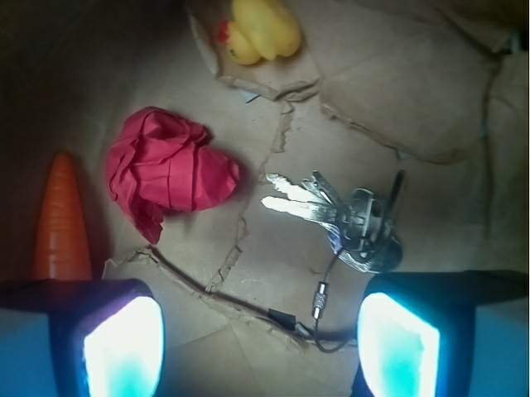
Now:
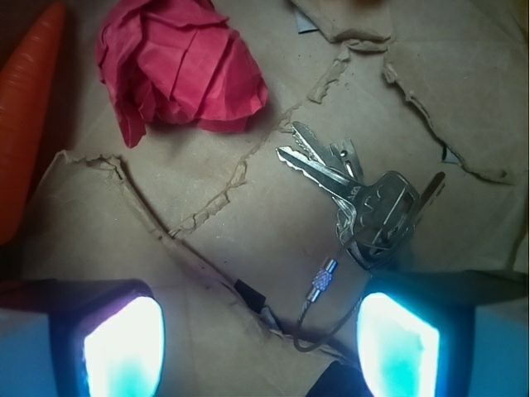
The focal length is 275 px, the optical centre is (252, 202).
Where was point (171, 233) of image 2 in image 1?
[207, 290]
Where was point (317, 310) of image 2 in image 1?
[339, 312]
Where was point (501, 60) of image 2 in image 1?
[423, 53]
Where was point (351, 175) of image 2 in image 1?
[327, 200]
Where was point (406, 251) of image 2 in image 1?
[394, 243]
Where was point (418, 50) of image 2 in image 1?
[346, 78]
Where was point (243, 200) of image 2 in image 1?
[251, 247]
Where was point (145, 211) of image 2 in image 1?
[182, 280]
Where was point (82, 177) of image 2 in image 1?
[128, 270]
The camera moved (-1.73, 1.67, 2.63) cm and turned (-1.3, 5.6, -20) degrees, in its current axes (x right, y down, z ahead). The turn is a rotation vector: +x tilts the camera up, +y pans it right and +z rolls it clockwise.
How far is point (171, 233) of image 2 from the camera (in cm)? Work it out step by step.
Match in image 1: (207, 290)
Lens distortion: small
Corrected for the turn = (207, 290) rotated by (1.3, -5.6, 20) degrees = (153, 260)
Disparity in y = 260 - 233 = 27 px
Pixels from centre = 260 - 202 = 58 px
Depth = (focal length * move down - pixels from centre * move ahead) / disparity = (275 * 1.67 - 58 * 2.63) / 27 = (459.25 - 152.54) / 27 = 306.71 / 27 = 11.4 cm
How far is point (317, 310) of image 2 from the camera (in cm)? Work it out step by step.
Match in image 1: (339, 312)
Lens distortion: small
Corrected for the turn = (339, 312) rotated by (1.3, -5.6, 20) degrees = (270, 321)
Disparity in x = 270 - 317 = -47 px
Pixels from centre = 270 - 252 = 18 px
Depth = (focal length * move right - pixels from centre * move ahead) / disparity = (275 * (-1.73) - 18 * 2.63) / (-47) = (-475.75 - 47.34) / (-47) = -523.09 / (-47) = 11.1 cm
